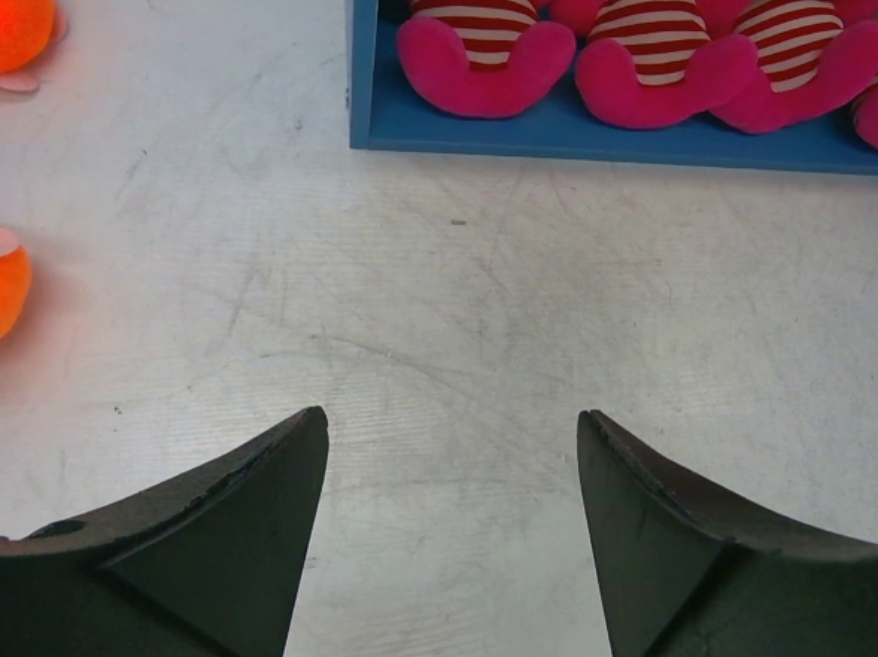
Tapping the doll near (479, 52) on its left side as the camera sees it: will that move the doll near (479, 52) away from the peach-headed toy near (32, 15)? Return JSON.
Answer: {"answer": "yes"}
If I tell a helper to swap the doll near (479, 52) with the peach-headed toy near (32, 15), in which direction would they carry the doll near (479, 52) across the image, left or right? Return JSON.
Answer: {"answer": "left"}
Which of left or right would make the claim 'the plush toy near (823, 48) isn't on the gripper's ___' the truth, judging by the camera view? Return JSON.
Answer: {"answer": "left"}
